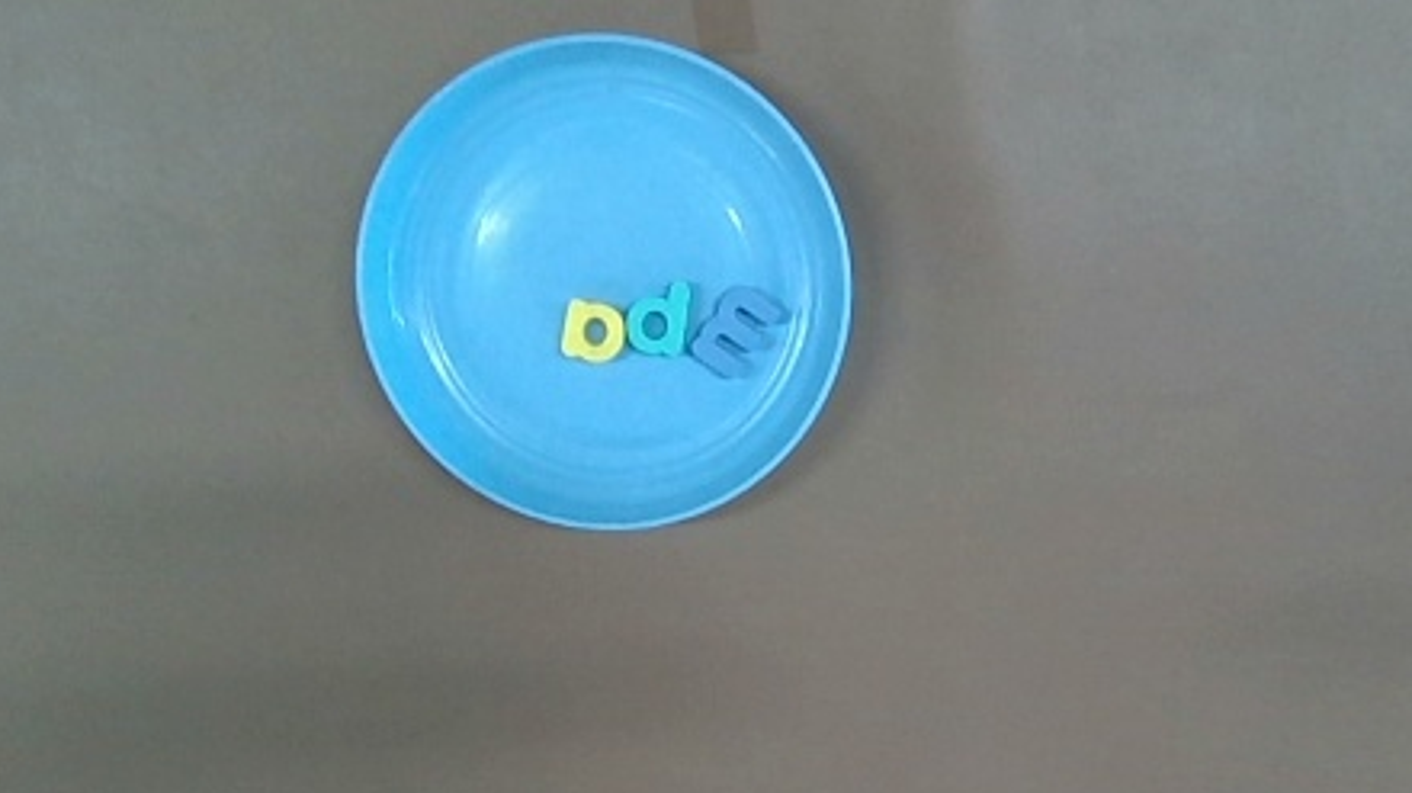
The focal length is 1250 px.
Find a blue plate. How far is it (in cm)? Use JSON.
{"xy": [592, 171], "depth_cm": 51.0}
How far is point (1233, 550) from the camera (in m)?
0.558
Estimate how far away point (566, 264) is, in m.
0.516
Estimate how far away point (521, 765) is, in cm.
55.6
